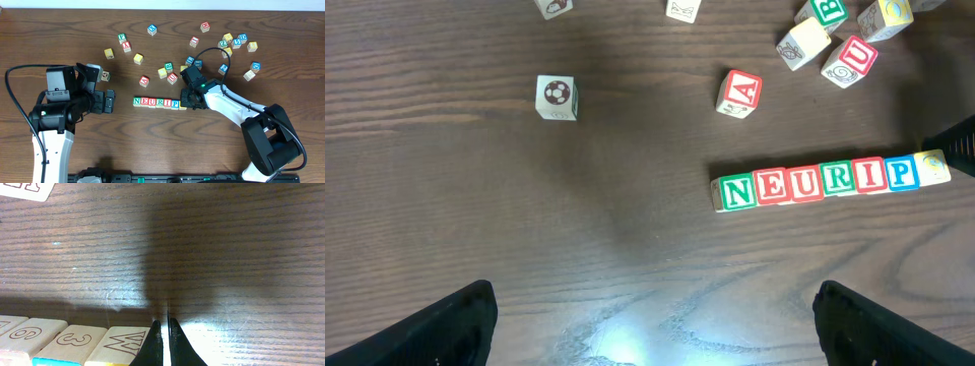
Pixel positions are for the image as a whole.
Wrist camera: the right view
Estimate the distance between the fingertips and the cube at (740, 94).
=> 23.2 cm
